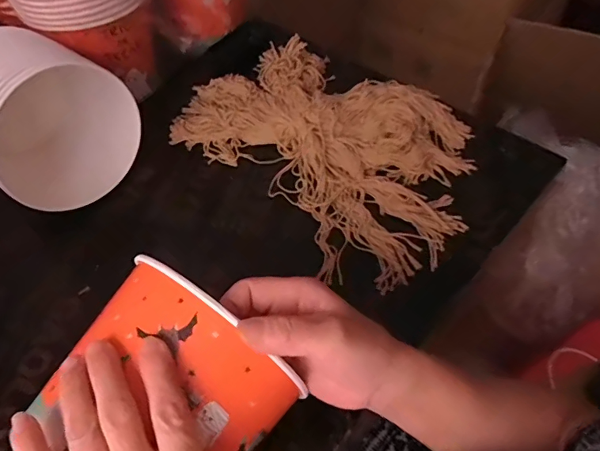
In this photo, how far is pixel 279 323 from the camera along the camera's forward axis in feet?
0.90

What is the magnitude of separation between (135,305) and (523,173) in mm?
547

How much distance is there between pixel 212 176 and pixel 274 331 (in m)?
0.34

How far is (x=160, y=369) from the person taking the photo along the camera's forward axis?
256 mm

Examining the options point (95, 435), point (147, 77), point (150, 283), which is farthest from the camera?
point (147, 77)

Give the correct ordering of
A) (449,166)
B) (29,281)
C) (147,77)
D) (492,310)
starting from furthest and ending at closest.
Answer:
(492,310) → (147,77) → (449,166) → (29,281)

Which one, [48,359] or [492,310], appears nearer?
[48,359]

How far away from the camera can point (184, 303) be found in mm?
285

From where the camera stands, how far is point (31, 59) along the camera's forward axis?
18.65 inches

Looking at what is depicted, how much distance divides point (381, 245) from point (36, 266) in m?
0.38

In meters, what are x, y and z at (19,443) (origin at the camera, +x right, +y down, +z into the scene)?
(-0.151, 0.117, 0.242)

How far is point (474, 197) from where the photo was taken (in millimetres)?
708

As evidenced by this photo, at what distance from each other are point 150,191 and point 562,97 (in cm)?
115.0

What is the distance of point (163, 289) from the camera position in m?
0.29

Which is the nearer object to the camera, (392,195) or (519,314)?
(392,195)

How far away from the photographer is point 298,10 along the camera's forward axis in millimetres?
1563

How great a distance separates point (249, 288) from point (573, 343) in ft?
2.58

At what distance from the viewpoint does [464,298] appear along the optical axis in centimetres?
83.1

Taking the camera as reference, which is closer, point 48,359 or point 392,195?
point 48,359

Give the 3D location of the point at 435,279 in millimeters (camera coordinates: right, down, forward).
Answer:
(242, 97, 835)

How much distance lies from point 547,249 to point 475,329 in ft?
0.63

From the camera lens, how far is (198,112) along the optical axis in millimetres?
622

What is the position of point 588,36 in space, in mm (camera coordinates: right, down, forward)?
(601, -394, 974)
